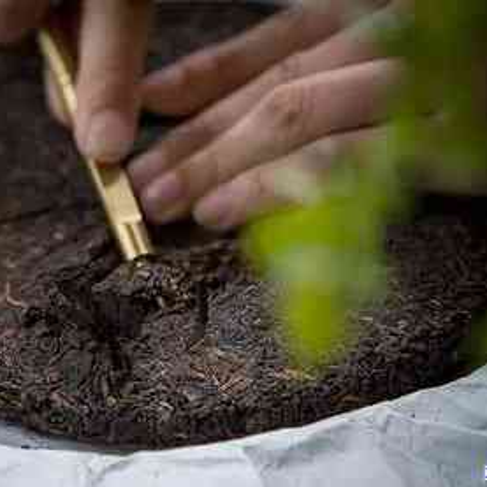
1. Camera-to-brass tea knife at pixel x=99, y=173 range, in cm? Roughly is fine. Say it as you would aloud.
fifty-two centimetres
